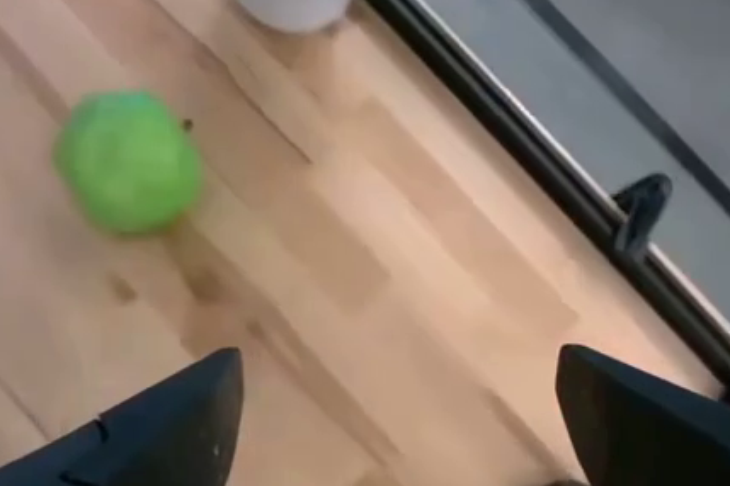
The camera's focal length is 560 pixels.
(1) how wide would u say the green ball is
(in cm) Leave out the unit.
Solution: 6.7
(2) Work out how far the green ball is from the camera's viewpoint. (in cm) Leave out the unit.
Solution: 28.5
